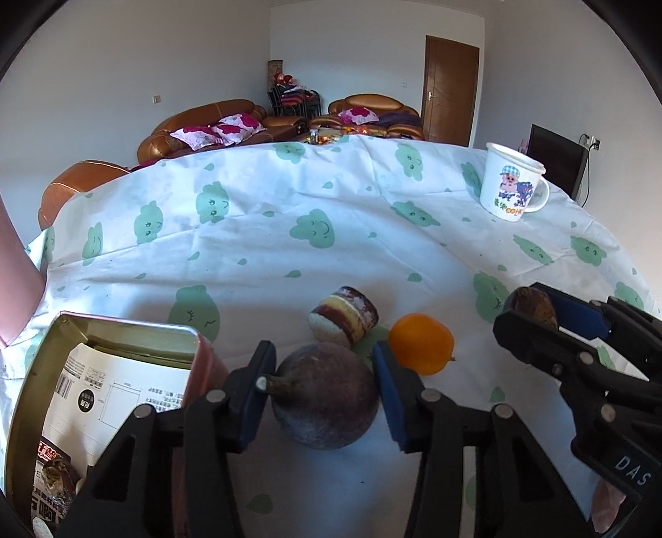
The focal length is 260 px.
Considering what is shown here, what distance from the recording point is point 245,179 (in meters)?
0.298

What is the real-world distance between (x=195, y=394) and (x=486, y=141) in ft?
13.975

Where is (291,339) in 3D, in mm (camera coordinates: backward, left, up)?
(-159, 25, -45)

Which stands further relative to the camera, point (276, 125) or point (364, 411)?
point (276, 125)

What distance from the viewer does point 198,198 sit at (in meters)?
0.280

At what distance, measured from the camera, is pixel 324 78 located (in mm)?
3382

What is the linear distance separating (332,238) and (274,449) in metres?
0.192

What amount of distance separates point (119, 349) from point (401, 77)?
446.5 cm

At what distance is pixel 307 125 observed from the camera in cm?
323.0

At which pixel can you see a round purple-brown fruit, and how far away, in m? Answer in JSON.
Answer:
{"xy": [327, 410], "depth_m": 0.086}

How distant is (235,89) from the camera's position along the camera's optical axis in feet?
9.268

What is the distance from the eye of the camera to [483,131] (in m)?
3.011

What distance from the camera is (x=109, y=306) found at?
0.535 ft

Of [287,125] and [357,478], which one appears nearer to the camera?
[357,478]

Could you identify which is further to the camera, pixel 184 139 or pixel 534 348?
pixel 184 139

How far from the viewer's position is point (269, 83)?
11.375 feet

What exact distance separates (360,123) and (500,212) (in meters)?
3.184

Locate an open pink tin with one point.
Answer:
(102, 394)

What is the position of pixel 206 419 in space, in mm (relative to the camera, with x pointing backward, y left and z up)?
(-60, 37, -45)

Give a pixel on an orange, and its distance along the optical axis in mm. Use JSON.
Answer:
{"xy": [421, 350], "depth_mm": 127}
